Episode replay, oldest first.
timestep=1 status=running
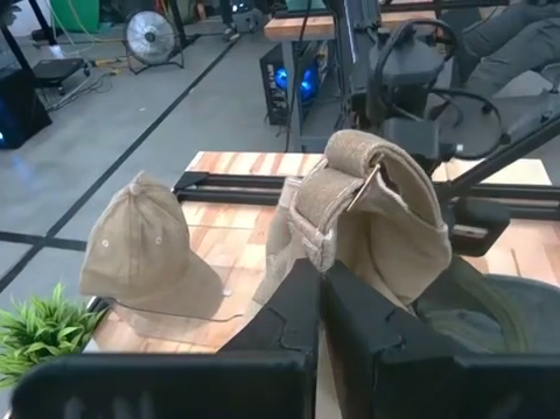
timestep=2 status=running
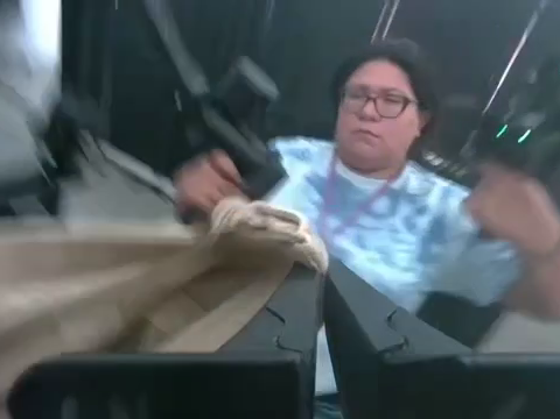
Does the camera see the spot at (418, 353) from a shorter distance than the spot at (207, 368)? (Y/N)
N
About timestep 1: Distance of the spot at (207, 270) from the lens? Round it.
about 0.6 metres
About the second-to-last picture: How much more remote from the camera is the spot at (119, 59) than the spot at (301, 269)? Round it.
about 4.4 metres
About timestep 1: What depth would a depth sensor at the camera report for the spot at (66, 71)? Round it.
about 3.7 metres
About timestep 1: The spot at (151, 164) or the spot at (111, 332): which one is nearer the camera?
the spot at (111, 332)
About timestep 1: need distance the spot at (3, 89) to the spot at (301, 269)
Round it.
about 3.9 metres
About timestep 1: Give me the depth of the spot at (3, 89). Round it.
about 3.1 metres
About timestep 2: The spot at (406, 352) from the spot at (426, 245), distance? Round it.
about 0.7 metres
